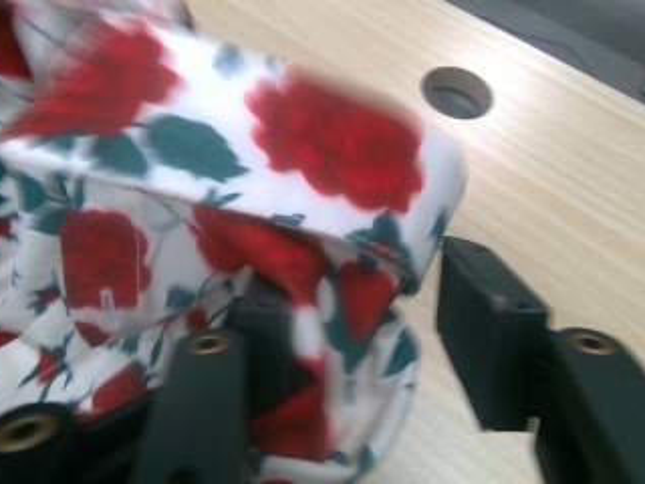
- camera to pixel (517, 247) distance pls
Round it.
- It's roughly 24 centimeters from the lens.
- Say the depth of pixel (351, 400). Round it.
- About 9 centimeters from the camera.
- I'm wondering how far pixel (172, 109) is from pixel (351, 400). Round it.
- The distance is about 7 centimeters.
- Please tell me the depth of pixel (517, 293) as seen from the camera. Round it.
- About 8 centimeters.
- How much farther away does pixel (629, 31) sit than pixel (523, 47)? Round it.
- 121 centimeters.
- Work out how far pixel (575, 122) is from the camera's viewpoint. Round it.
- Maybe 29 centimeters.
- How far is pixel (523, 47) to pixel (575, 122)? Round it.
- Estimated: 8 centimeters.
- At what distance from the camera does pixel (172, 109) appear? Round it.
- I'd estimate 9 centimeters.
